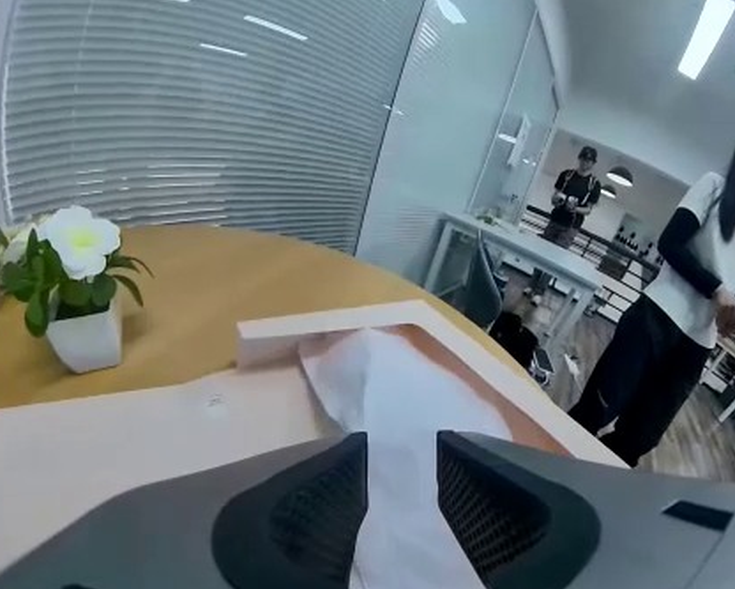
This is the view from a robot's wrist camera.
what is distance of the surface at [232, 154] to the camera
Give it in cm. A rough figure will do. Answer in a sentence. It's about 63 centimetres away.
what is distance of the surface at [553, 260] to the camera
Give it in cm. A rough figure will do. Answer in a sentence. It's about 128 centimetres away.
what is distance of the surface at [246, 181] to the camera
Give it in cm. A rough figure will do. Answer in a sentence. It's about 70 centimetres away.
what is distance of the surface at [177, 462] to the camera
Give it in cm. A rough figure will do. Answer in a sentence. It's about 16 centimetres away.
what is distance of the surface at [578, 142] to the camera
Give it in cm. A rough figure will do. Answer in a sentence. It's about 294 centimetres away.
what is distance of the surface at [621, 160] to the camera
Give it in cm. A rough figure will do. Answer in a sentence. It's about 275 centimetres away.
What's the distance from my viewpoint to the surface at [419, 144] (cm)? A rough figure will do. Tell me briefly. Around 114 centimetres.
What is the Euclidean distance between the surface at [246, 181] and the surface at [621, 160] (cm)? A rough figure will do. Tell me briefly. About 490 centimetres apart.
